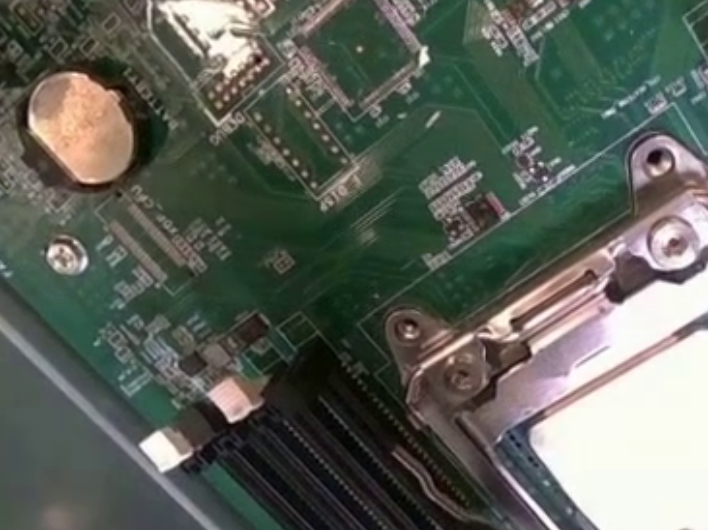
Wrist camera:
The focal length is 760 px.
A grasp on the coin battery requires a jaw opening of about 21 millimetres.
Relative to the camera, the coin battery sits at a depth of 134 millimetres.
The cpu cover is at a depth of 137 millimetres.
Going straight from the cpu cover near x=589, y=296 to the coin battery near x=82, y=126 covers 95 millimetres.
